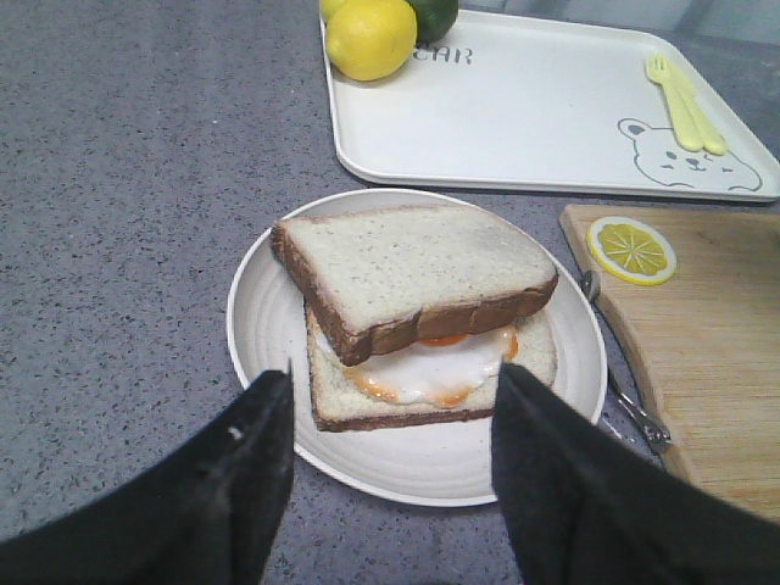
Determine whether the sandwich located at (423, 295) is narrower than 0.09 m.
No
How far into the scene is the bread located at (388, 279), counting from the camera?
29.4 cm
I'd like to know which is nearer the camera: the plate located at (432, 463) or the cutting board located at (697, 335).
The plate
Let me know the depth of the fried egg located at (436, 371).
29.8 cm
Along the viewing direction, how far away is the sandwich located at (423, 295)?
28.7 cm
